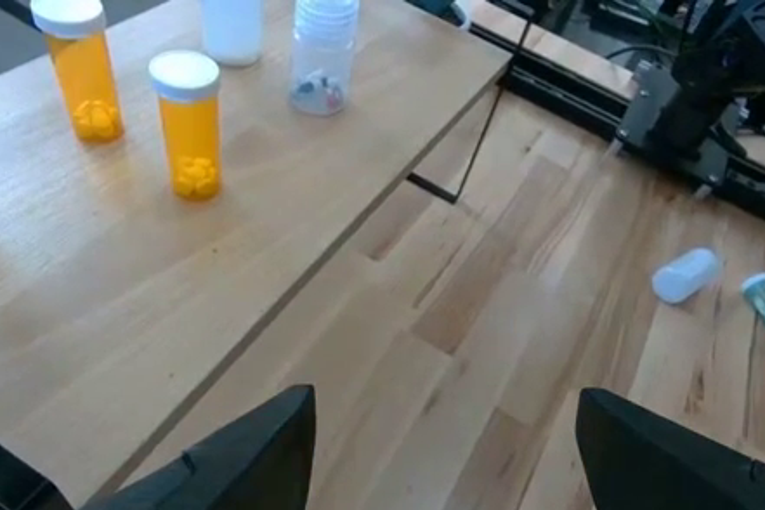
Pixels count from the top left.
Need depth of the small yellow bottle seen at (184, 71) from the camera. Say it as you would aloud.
Twenty-two centimetres.
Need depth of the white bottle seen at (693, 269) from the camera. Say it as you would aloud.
Forty-nine centimetres.
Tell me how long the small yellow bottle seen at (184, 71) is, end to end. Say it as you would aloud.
Six centimetres.
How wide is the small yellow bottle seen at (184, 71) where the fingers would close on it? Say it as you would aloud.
Two centimetres.
